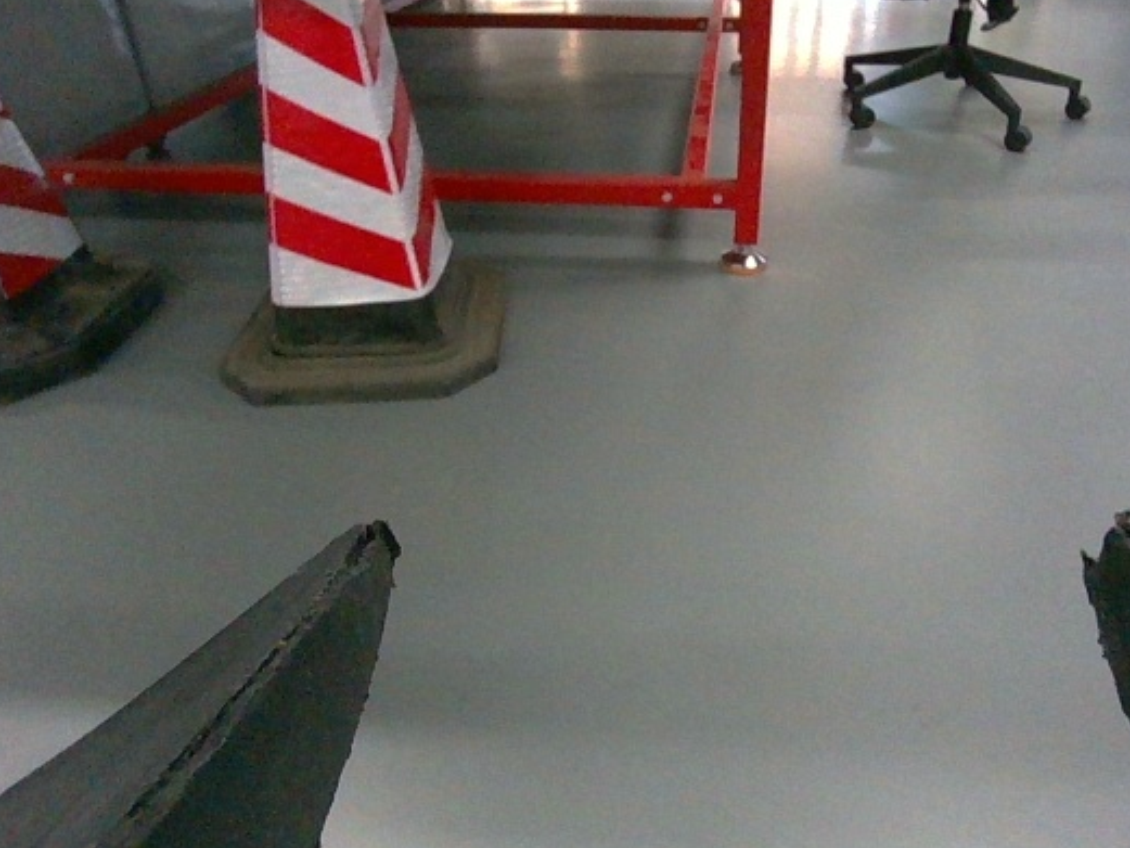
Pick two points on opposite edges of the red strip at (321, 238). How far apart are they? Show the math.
Real size ≈ 18.0 cm
Opposite edges: (272, 220), (411, 271)
Size in pixels = √((411 − 272)² + (271 − 220)²) = 148 px
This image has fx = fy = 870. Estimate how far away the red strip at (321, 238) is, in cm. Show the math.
Depth = focal length × real size / size in pixels = 870 × 18.0 / 148 = 105.8 cm
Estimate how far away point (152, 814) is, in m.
0.07
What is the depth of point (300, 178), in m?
1.08
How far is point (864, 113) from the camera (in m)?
2.11
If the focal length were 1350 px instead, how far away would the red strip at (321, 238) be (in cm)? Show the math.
Depth = focal length × real size / size in pixels = 1350 × 18.0 / 148 = 164.2 cm
